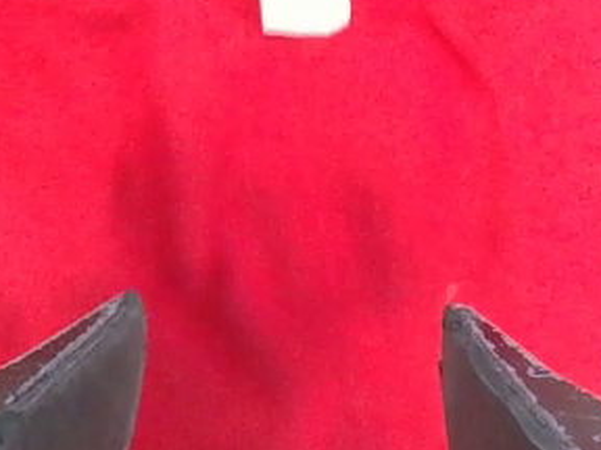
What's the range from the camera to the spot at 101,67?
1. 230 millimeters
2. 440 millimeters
1. 230 millimeters
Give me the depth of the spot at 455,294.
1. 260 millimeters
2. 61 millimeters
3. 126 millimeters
1. 260 millimeters
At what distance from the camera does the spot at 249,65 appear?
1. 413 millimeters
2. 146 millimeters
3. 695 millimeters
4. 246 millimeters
4. 246 millimeters
